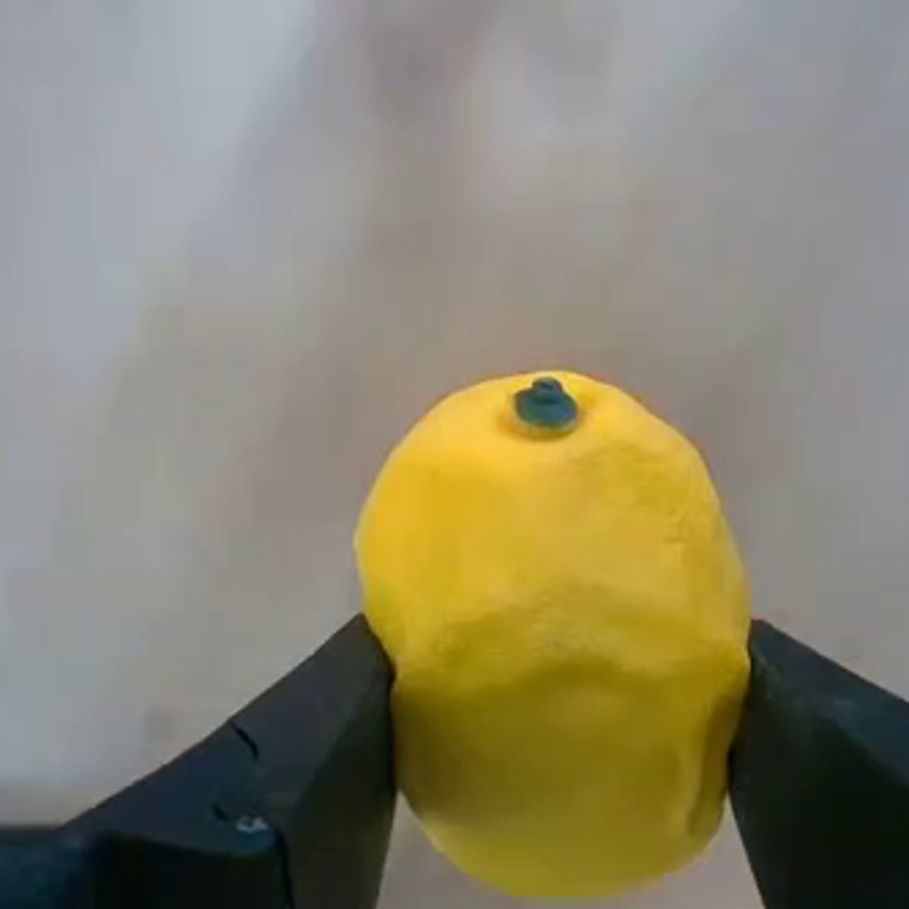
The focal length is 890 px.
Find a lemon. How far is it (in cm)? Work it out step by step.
Location: (544, 550)
Edge pixels: (395, 667), (745, 598)
Span in the image = √((745 − 395)² + (667 − 598)²) = 357 px
Physical span ≈ 3.6 cm
Distance = focal length × physical span ÷ span in the image = 890 × 3.6 ÷ 357 = 9.0 cm
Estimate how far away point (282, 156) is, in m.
0.152
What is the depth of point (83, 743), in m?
0.186
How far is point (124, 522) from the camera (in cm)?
17.2
